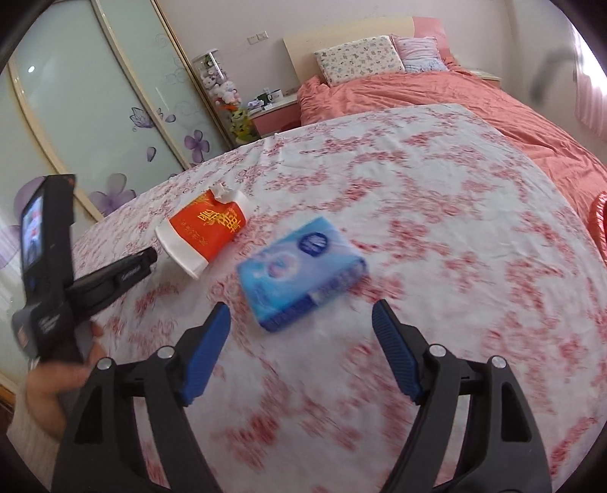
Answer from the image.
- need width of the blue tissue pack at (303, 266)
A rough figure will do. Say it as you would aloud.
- Seven centimetres
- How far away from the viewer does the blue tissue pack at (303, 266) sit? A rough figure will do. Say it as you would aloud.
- Fourteen centimetres
